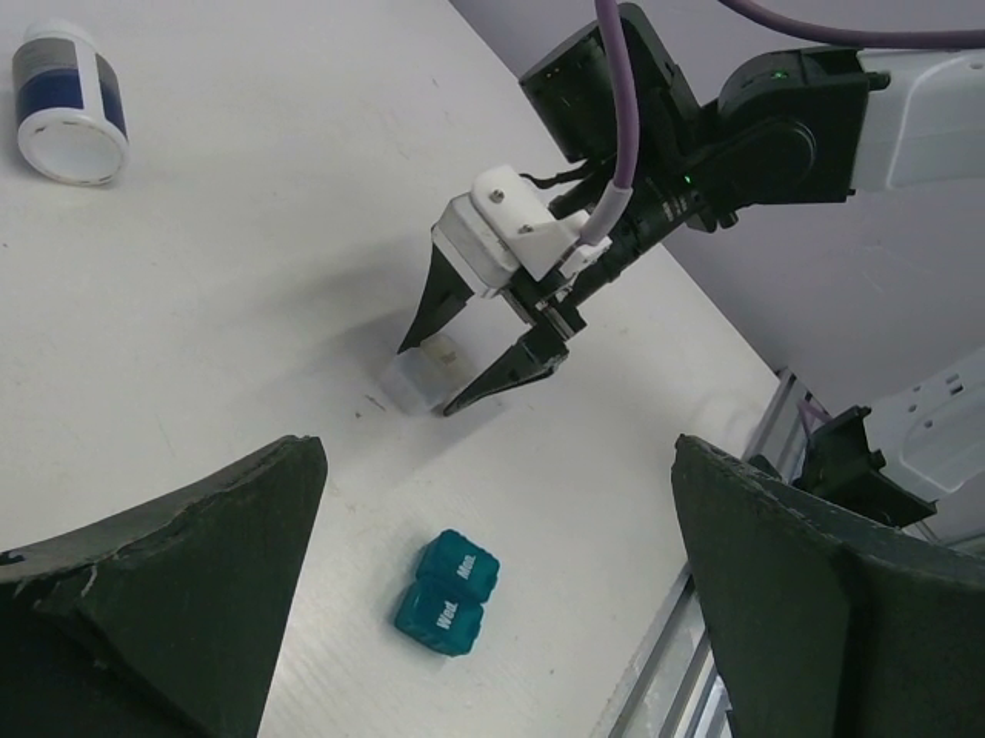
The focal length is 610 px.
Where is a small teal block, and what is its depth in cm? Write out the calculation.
Pixel: (442, 621)
Edges: (403, 598), (474, 638)
Size in the image = sqrt((474 - 403)^2 + (638 - 598)^2) = 81 px
Actual size: about 4.2 cm
Depth = focal length * actual size / size in the image = 610 * 4.2 / 81 = 31.6 cm
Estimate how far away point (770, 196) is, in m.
0.295
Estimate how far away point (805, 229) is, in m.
0.689
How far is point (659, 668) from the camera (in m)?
0.401
